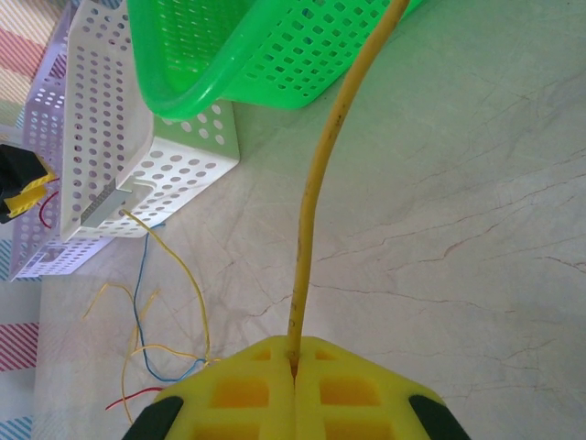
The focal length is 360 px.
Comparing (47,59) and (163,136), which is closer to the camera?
(163,136)

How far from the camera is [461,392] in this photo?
16.4cm

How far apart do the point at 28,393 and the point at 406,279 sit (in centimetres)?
82.5

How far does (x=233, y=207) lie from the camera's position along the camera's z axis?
11.93 inches

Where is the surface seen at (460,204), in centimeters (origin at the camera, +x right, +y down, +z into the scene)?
(8.4, -0.8, 17.5)

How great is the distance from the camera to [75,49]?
1.477ft

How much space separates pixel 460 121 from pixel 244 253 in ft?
0.58

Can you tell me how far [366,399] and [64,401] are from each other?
2.077ft

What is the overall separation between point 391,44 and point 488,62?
61 millimetres

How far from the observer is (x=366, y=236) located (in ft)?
0.69

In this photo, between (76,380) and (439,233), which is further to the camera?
(76,380)

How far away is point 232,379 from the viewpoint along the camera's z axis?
0.07 meters

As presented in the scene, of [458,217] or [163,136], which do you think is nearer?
[458,217]

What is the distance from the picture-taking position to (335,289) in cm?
22.0

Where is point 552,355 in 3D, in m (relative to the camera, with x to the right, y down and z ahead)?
(0.106, 0.054, 0.143)

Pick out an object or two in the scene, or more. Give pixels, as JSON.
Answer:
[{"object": "yellow cable", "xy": [316, 192]}]

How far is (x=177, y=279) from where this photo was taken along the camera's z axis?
353 mm

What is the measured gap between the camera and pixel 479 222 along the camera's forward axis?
0.17 metres
